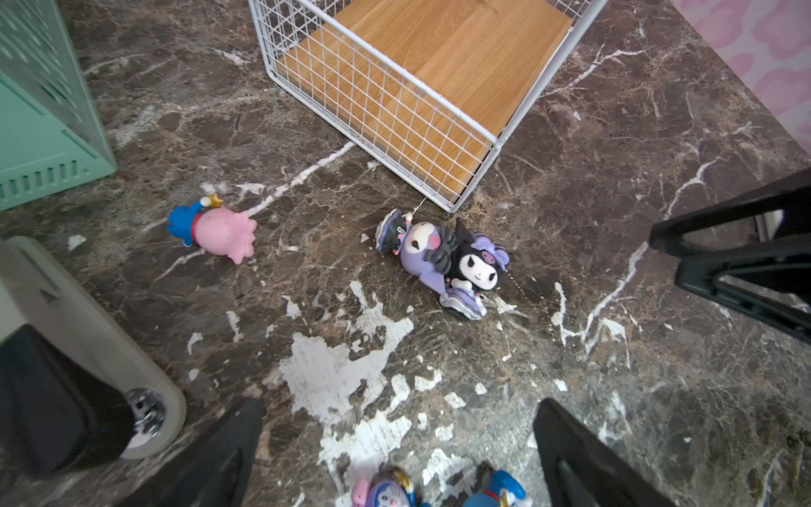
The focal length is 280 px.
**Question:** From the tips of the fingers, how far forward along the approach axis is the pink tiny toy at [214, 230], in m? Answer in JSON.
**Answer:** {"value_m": 0.104}

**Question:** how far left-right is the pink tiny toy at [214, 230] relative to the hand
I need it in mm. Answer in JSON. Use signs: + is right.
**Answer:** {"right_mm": -115}

